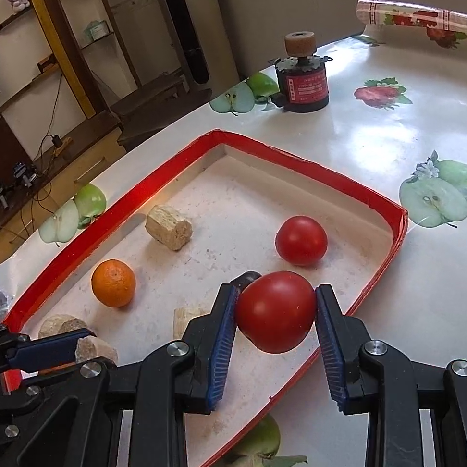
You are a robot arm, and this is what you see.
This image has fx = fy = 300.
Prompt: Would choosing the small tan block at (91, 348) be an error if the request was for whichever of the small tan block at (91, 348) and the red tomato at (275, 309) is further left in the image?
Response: no

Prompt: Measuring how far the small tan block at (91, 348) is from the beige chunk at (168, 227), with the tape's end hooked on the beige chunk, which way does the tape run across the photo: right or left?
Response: left

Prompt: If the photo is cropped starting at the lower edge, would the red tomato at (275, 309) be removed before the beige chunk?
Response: yes

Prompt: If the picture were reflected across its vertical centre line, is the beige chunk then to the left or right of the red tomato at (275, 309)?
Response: right

